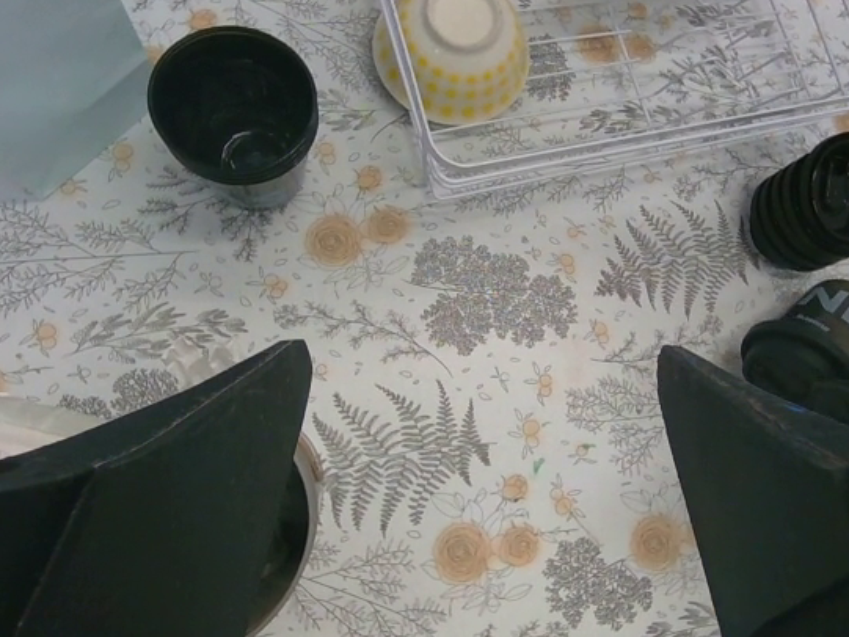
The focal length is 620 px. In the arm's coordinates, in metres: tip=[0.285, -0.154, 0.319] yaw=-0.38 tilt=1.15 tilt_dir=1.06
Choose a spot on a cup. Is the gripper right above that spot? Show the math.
Cup: at (233, 94)
Spot straight below the gripper: (371, 417)
Gap right in the picture ≈ -0.104 m
Gap up in the picture ≈ 0.198 m
Picture right, in the arm's axes = (cos(yaw), sin(yaw)) = (cos(-0.38), sin(-0.38)) = (0.929, -0.371)
Picture up, in the arm's axes = (-sin(yaw), cos(yaw)) = (0.371, 0.929)
Move = gap right × picture right + gap up × picture up = -0.104 × (0.929, -0.371) + 0.198 × (0.371, 0.929) = (-0.023, 0.223) m
New position = tip + move = (0.285, -0.154) + (-0.023, 0.223) = (0.262, 0.069) m
Distance to move = √((-0.023)² + 0.223²) = 0.224 m
Lined up (within 0.02 m)? 0.224 ≥ 0.02, so no
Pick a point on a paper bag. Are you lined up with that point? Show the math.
Paper bag: at (71, 60)
Spot straight below the gripper: (371, 417)
Gap right in the picture ≈ -0.186 m
Gap up in the picture ≈ 0.190 m
Picture right, in the arm's axes = (cos(yaw), sin(yaw)) = (cos(-0.38), sin(-0.38)) = (0.929, -0.371)
Picture up, in the arm's axes = (-sin(yaw), cos(yaw)) = (0.371, 0.929)
Move = gap right × picture right + gap up × picture up = -0.186 × (0.929, -0.371) + 0.190 × (0.371, 0.929) = (-0.102, 0.246) m
New position = tip + move = (0.285, -0.154) + (-0.102, 0.246) = (0.183, 0.092) m
Distance to move = √((-0.102)² + 0.246²) = 0.266 m
Lined up (within 0.02 m)? 0.266 ≥ 0.02, so no
